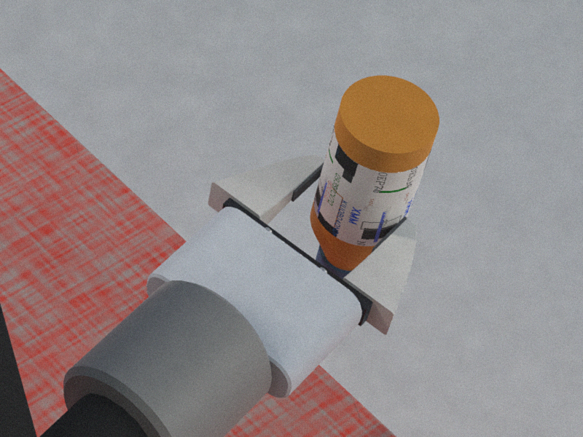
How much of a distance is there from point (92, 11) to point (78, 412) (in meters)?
1.71

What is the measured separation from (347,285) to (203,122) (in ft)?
4.75

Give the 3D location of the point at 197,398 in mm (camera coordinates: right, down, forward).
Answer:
(-41, 79, 788)

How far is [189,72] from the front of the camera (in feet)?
7.75

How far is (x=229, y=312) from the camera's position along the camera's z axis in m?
0.81

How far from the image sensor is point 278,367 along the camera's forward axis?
32.35 inches

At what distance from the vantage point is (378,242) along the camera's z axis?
88.4 centimetres

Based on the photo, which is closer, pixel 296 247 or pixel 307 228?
pixel 296 247

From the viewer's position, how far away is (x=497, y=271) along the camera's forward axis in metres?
2.12

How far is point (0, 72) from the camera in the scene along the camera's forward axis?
45.76 inches

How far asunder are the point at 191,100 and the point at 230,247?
4.852 feet

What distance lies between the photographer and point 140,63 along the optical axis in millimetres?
2372

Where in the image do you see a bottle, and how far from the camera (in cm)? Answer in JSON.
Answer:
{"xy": [371, 168], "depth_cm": 85.3}

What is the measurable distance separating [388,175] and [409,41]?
156.8cm

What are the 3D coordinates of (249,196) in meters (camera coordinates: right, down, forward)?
(-0.021, -0.011, 0.883)

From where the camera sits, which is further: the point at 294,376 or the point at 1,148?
the point at 1,148

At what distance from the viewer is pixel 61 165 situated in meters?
1.10

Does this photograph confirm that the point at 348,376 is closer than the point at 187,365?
No
